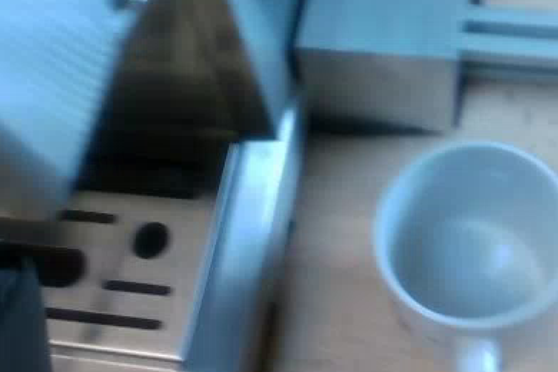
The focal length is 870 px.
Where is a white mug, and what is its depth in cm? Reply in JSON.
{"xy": [477, 226], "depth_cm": 43.0}
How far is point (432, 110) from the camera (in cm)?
45.5
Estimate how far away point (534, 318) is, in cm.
34.2
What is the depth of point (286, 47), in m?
0.425
